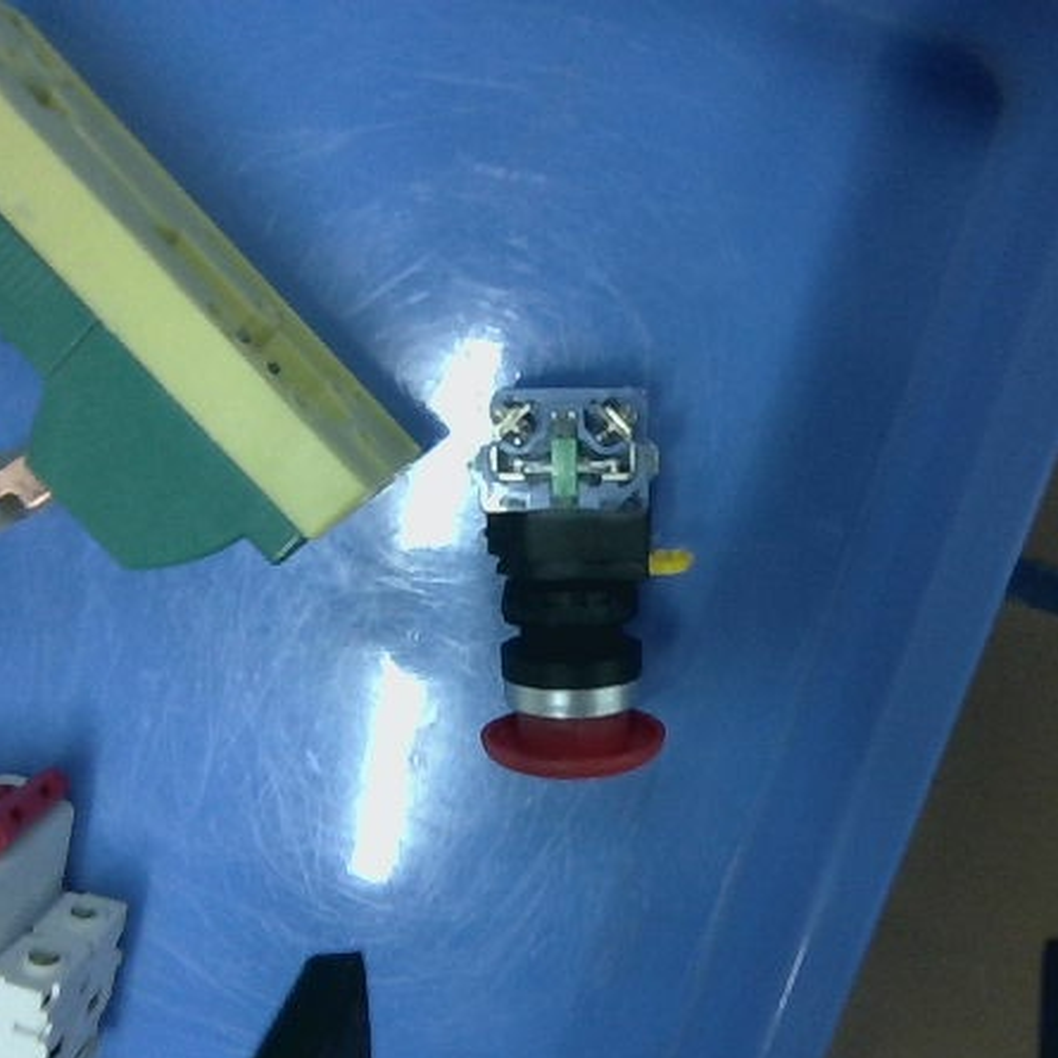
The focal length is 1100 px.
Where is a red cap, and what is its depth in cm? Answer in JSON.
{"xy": [538, 747], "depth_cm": 22.1}
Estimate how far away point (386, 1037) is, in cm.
27.2
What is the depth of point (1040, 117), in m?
0.208
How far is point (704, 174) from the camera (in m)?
0.222
